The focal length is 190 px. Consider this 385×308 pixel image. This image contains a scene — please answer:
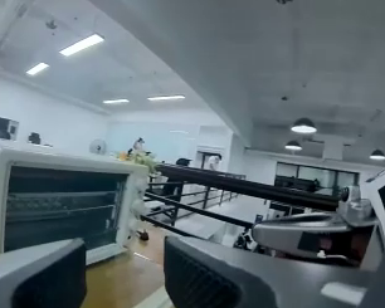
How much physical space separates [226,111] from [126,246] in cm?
338.3

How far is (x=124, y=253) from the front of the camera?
507mm

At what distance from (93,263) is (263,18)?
3.37 meters

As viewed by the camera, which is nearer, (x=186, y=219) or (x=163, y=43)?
(x=163, y=43)

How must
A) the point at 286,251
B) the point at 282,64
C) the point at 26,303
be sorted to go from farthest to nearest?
the point at 282,64
the point at 286,251
the point at 26,303

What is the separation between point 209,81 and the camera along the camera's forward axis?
8.968 ft

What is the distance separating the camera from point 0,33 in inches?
92.54

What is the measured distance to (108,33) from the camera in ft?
10.37

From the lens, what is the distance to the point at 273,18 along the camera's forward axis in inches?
97.82

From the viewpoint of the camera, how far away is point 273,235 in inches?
8.46

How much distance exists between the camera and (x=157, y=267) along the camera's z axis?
19.32 inches

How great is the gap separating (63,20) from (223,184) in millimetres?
4045

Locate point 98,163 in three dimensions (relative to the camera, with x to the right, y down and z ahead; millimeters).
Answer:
(-211, 25, 395)

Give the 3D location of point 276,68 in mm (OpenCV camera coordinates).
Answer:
(1732, -1651, 3679)

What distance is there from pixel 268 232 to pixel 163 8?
6.667 feet

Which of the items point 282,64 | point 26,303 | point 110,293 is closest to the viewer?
point 26,303

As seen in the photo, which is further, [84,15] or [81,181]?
[84,15]

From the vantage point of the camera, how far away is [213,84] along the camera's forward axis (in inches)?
112.99

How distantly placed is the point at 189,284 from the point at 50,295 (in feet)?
0.20

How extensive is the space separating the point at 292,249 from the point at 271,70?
4251 millimetres

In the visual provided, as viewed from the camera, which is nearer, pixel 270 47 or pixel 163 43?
pixel 163 43

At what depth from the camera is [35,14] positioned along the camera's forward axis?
2.25 metres

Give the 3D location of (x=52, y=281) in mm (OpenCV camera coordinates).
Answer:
(-53, 54, 55)
